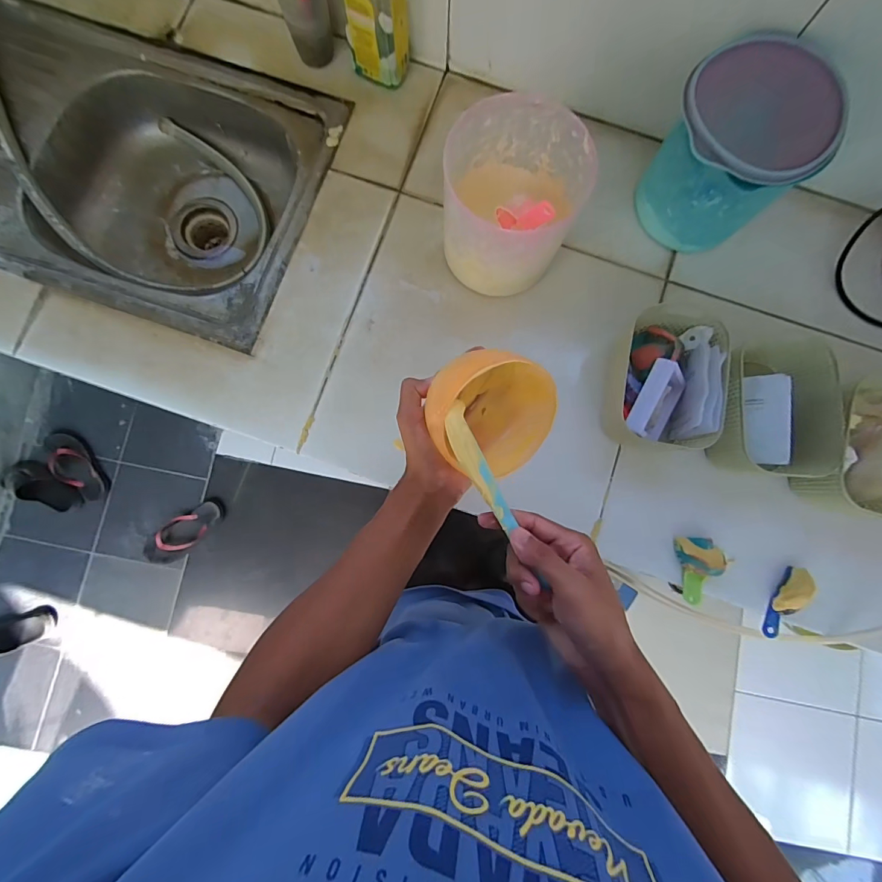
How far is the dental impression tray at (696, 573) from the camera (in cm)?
51.6
